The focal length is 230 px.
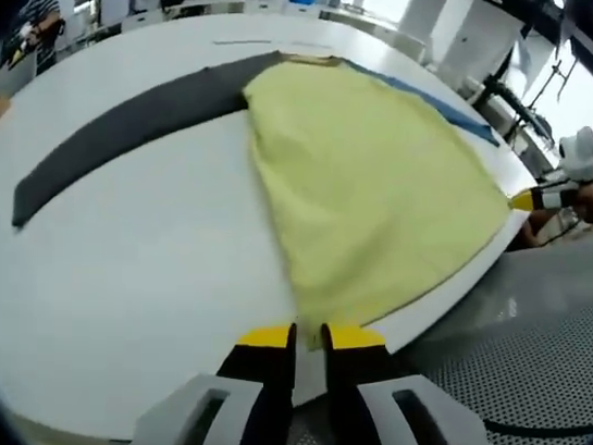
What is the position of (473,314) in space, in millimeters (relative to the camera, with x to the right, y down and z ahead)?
(149, 78, 140)

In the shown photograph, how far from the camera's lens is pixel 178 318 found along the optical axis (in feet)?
0.377

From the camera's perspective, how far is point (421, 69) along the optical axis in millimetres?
582

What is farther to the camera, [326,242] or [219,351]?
[326,242]

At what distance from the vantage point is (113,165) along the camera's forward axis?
0.538ft

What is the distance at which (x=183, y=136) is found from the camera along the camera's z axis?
7.51 inches

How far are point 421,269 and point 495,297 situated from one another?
0.330 feet

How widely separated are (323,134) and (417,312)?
0.182 m

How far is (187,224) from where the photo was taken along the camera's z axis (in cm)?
14.9

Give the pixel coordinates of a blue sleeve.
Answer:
[440,111]

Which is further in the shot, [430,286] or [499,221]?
[499,221]

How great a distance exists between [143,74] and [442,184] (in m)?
0.473

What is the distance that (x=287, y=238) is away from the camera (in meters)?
0.151

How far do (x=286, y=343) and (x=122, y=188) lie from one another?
17.9 centimetres

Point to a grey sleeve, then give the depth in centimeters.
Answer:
[124, 138], 17.7 centimeters

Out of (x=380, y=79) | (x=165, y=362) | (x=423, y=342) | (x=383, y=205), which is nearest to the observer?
(x=165, y=362)

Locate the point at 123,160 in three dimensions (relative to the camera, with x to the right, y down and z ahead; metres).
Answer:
(-0.165, -0.059, 0.168)

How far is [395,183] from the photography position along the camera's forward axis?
0.664 ft

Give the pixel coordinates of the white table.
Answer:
[113, 296]

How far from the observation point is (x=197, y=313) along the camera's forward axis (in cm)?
11.9
